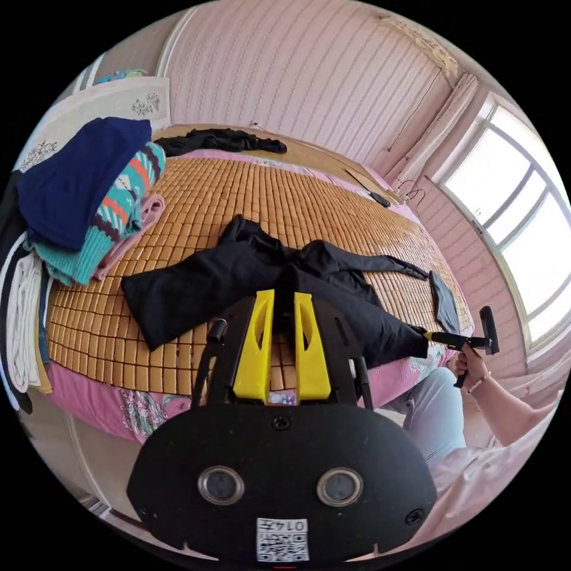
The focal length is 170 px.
Between pixel <211, 191> and pixel <190, 375>, the one that comes first in depth is pixel <190, 375>.
The scene depth at pixel <396, 193> is 114cm.
From where the picture was taken, pixel <248, 148> is about 70cm away.
Pixel <399, 239> sits 69cm from the camera.
Comparing pixel <243, 194> and pixel <385, 348>, the more distant object is pixel <243, 194>.
The actual distance between pixel <190, 375> and pixel <211, 191> is close to 49cm.
